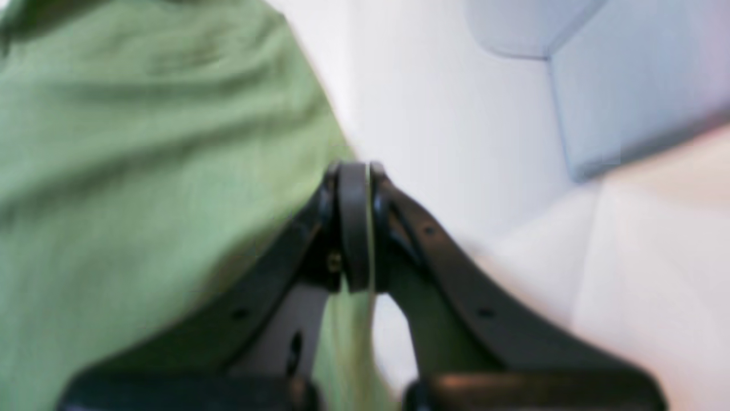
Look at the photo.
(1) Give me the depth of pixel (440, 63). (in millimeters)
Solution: 226 mm
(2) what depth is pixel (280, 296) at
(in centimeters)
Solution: 6.2 cm
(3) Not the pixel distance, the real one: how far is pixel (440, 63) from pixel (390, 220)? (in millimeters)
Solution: 178 mm
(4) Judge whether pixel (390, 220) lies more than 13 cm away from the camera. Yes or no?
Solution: No
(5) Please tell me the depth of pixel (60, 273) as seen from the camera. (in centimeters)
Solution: 15.2 cm
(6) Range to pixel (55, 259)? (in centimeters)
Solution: 15.3 cm
